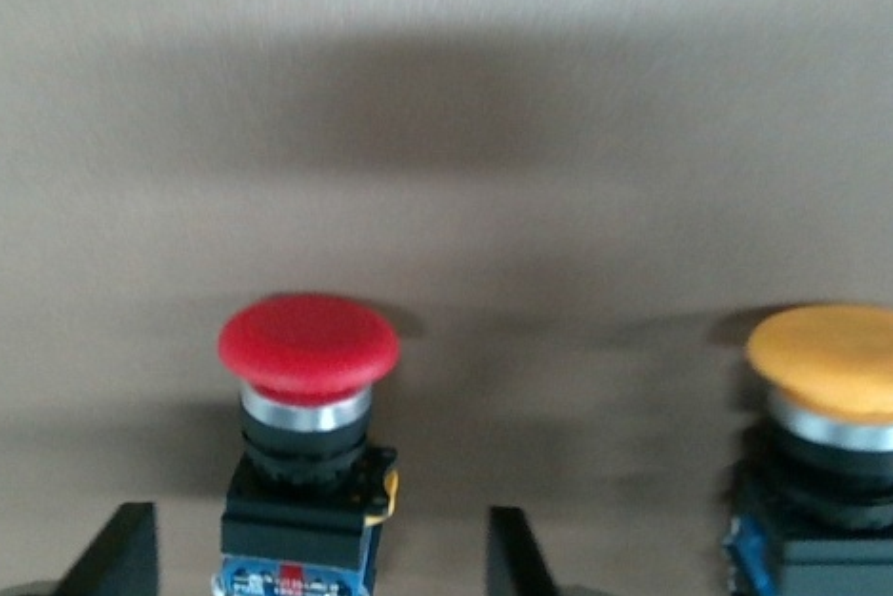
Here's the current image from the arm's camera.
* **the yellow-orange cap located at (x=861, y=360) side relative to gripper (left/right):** Right
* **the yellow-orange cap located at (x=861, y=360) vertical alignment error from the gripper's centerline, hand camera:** 43 mm up
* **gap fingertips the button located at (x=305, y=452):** 21 mm
